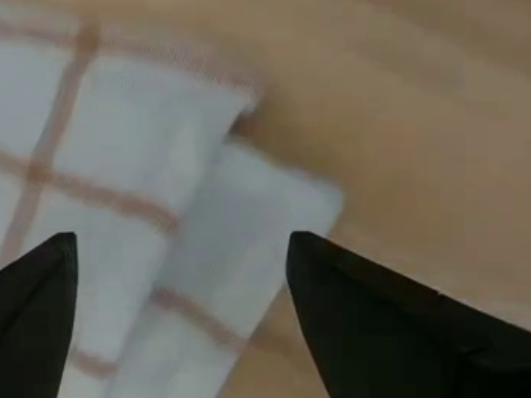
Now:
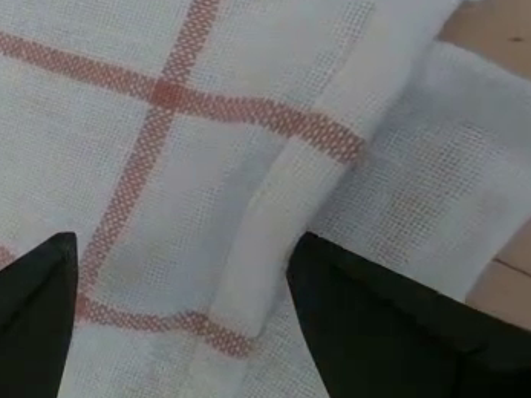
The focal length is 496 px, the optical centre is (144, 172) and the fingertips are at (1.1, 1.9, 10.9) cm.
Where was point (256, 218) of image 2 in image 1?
[111, 272]
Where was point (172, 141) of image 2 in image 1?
[42, 211]
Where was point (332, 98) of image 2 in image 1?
[159, 181]
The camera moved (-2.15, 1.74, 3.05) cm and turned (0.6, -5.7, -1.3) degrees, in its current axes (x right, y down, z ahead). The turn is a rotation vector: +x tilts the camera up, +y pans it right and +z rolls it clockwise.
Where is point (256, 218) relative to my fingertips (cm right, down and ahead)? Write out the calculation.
In image 1: (111, 272)
Lens distortion: small
Without the rotation = (111, 272) rotated by (-0.6, 5.7, 1.3) degrees = (158, 277)
Disparity in x = 158 - 256 = -98 px
Pixels from centre = 158 - 144 = 14 px
Depth = (focal length * move right - pixels from centre * move ahead) / disparity = (496 * (-2.15) - 14 * 3.05) / (-98) = (-1066.4 - 42.7) / (-98) = -1109.1 / (-98) = 11.3 cm
Right of the camera = (x - centre x) * depth / focal length = (256 - 144) * 11.3 / 496 = 2.6 cm
Down from the camera = (y - centre y) * depth / focal length = (218 - 172) * 11.3 / 496 = 1.0 cm
Offset = (right, down, depth) - fingertips = (2.6, 1.0, 11.3) - (1.1, 1.9, 10.9) = (1.5, -0.9, 0.4) cm
Is that point where the fingertips would close? maybe
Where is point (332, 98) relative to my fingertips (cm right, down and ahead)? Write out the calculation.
In image 1: (159, 181)
Lens distortion: small
Without the rotation = (159, 181) rotated by (-0.6, 5.7, 1.3) degrees = (208, 187)
Disparity in x = 208 - 332 = -124 px
Pixels from centre = 208 - 144 = 64 px
Depth = (focal length * move right - pixels from centre * move ahead) / disparity = (496 * (-2.15) - 64 * 3.05) / (-124) = (-1066.4 - 195.2) / (-124) = -1261.6 / (-124) = 10.2 cm
Right of the camera = (x - centre x) * depth / focal length = (332 - 144) * 10.2 / 496 = 3.9 cm
Down from the camera = (y - centre y) * depth / focal length = (98 - 172) * 10.2 / 496 = -1.5 cm
Offset = (right, down, depth) - fingertips = (3.9, -1.5, 10.2) - (1.1, 1.9, 10.9) = (2.8, -3.4, -0.7) cm
Is that point where the fingertips would close? no
